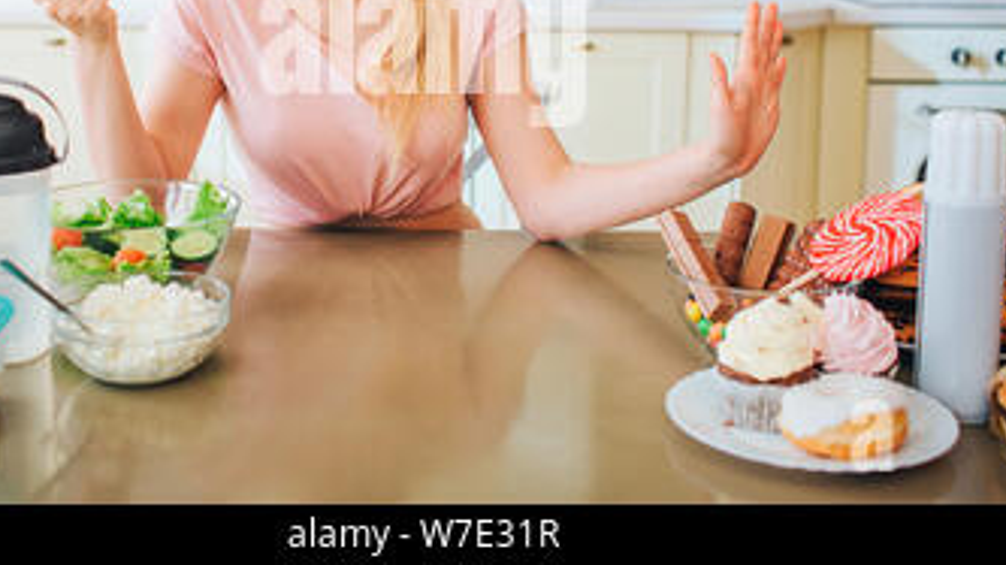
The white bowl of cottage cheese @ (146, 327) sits 1.49 metres from the camera.
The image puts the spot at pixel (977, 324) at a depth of 1.45 metres.
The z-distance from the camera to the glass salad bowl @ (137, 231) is 1.64 metres.
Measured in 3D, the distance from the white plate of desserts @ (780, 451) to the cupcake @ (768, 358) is 0.07 metres.
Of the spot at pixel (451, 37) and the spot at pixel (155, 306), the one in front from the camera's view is the spot at pixel (155, 306).
